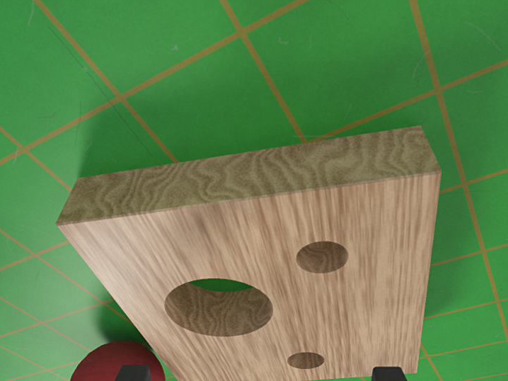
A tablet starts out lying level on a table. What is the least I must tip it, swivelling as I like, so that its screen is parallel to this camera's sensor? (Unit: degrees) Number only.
43
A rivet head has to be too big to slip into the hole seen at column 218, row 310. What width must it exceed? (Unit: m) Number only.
0.04
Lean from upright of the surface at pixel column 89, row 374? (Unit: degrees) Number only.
1
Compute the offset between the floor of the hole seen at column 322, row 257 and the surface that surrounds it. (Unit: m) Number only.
0.01
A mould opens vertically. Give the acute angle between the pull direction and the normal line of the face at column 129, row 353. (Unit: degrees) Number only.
64
